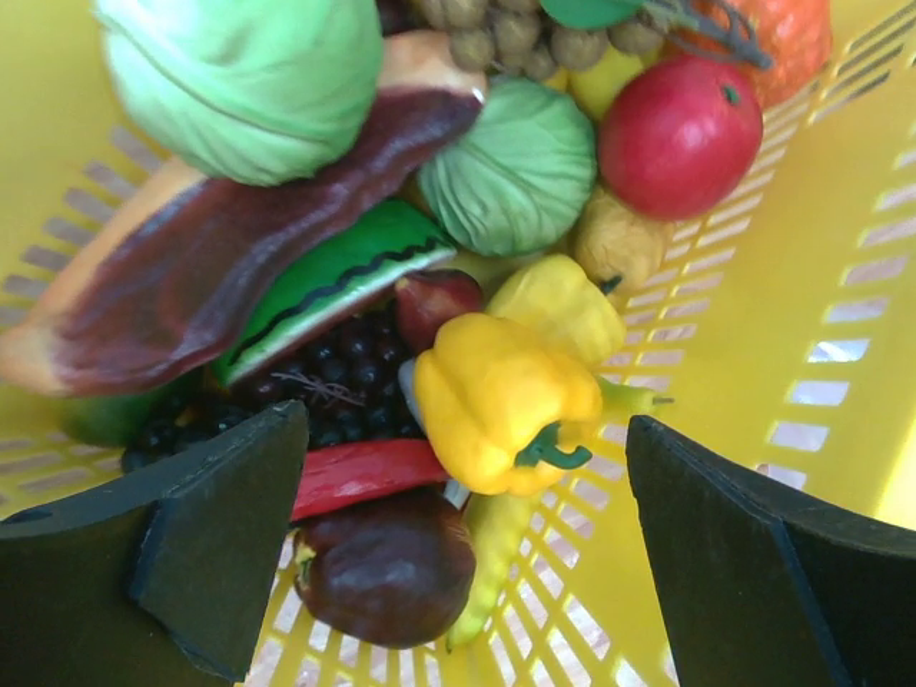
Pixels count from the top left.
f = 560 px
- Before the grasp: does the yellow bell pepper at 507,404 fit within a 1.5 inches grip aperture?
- no
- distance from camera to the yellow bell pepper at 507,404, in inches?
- 9.1 inches
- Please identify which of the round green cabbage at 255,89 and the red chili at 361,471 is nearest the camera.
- the round green cabbage
